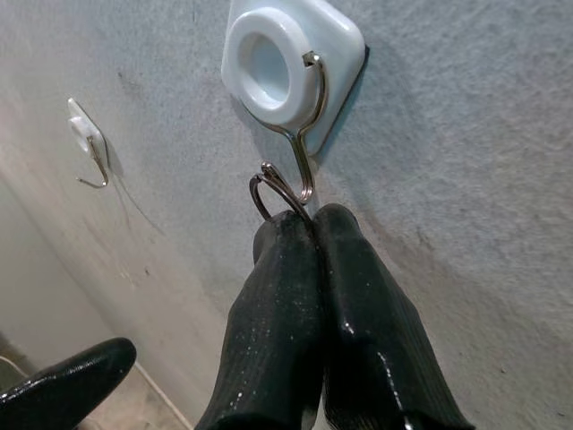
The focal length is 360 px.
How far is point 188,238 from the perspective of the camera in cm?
24.1

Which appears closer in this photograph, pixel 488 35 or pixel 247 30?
pixel 488 35

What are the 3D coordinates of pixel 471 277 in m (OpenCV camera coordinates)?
(0.052, 0.019, 0.099)

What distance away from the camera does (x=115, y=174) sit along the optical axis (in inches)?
10.92

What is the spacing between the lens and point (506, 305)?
9.6 centimetres

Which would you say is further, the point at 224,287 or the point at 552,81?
the point at 224,287

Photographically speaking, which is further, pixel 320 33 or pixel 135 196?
pixel 135 196

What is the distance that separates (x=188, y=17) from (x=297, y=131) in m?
0.060

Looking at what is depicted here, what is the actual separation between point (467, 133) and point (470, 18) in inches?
0.90

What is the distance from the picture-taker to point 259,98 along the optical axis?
0.350 ft

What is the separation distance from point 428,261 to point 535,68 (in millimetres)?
58

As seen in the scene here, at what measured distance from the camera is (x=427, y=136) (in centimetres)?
8.6

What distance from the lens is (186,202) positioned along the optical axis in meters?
0.210

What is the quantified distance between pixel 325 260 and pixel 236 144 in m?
0.077

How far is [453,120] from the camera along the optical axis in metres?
0.080

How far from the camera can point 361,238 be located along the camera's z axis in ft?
0.308

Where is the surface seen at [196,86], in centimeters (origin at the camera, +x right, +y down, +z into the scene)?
(-3.4, -4.7, 14.3)
